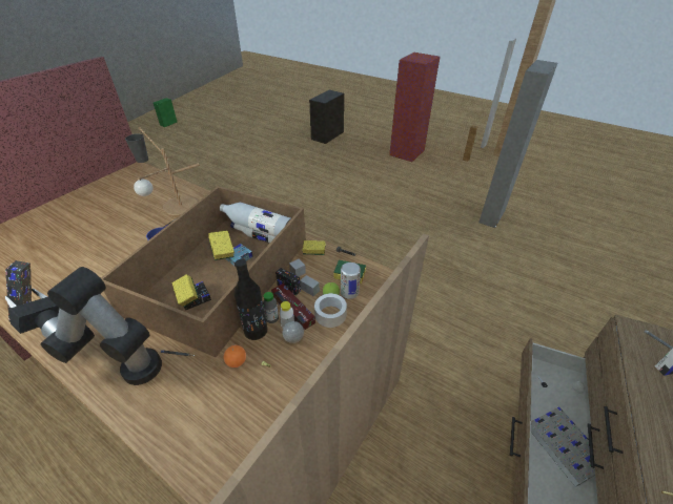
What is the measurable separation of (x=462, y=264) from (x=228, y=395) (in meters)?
1.882

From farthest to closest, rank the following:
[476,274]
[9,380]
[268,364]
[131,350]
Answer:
[476,274], [9,380], [268,364], [131,350]

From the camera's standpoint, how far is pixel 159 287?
4.517 ft

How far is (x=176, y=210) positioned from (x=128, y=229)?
0.208 m

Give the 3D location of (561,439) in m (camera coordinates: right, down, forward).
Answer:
(0.827, 0.691, 1.405)

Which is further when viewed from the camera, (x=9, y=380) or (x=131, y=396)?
(x=9, y=380)

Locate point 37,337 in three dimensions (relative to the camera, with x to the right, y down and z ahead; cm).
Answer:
(-95.2, 27.3, 121.4)

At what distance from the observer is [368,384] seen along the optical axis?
134.8 cm

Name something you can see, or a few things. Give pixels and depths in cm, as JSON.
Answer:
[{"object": "box", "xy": [297, 306], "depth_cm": 126.6}, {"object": "bottle", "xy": [270, 308], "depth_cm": 120.9}, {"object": "sponge", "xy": [313, 248], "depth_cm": 150.0}]

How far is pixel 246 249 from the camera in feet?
4.890

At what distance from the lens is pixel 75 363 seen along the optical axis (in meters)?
1.143

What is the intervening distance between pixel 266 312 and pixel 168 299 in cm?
37.7

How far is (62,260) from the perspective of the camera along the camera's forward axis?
1.485 meters

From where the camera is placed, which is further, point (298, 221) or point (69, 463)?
point (69, 463)

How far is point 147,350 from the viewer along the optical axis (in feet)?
3.737

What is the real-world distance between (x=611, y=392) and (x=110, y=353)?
5.106 feet

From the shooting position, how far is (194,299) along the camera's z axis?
1.264 meters

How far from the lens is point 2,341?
81.17 inches
